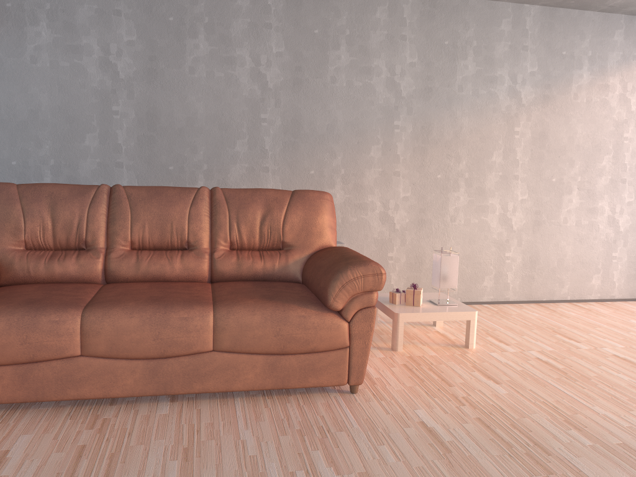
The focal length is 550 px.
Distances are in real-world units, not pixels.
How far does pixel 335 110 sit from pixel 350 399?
2.38 meters

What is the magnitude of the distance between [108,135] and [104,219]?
1.14m

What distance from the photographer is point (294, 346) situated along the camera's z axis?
2547mm

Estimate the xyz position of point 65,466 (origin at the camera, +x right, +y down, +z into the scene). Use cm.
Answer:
(-90, 81, 196)

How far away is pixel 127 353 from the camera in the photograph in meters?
2.40

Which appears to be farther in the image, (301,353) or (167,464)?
(301,353)

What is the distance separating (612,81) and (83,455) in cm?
481

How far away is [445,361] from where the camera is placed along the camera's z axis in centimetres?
319

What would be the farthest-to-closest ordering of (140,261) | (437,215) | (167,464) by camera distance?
1. (437,215)
2. (140,261)
3. (167,464)

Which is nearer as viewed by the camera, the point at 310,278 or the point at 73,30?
the point at 310,278

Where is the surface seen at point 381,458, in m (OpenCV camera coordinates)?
(0.24, 0.83, 2.08)

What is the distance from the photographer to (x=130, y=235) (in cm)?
302

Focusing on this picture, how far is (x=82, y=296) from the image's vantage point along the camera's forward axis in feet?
8.54

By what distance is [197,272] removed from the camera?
301 cm

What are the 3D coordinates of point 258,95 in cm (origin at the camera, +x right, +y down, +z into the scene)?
(-44, -106, 410)

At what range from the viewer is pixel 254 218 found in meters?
3.17

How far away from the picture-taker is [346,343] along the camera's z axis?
261 centimetres

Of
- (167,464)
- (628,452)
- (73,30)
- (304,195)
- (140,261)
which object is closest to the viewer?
(167,464)

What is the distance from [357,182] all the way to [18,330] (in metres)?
2.70

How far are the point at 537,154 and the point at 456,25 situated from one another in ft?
4.16

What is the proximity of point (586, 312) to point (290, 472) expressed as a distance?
3.42 meters

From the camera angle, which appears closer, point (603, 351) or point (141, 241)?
point (141, 241)

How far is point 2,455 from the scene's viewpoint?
2.02 m
